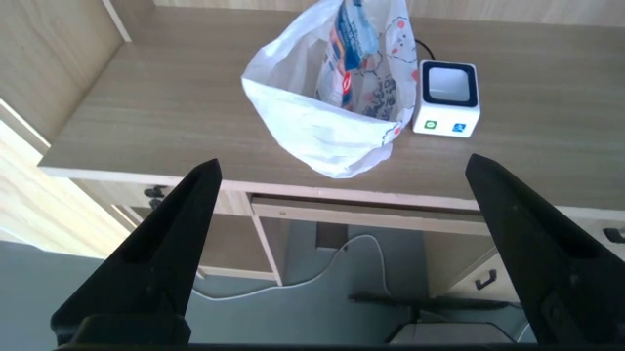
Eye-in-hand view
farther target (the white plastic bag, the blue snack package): The white plastic bag.
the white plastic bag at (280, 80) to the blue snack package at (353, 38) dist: 14.9 cm.
